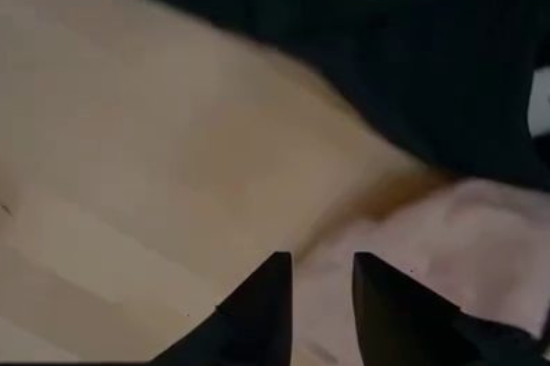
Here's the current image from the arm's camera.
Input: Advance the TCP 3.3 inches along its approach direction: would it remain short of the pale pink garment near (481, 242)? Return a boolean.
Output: True
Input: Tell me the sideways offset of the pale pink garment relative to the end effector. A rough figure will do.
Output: Right: 4 inches
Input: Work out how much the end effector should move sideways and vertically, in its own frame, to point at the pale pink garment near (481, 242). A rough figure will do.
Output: Right: 4 inches / down: 2 inches
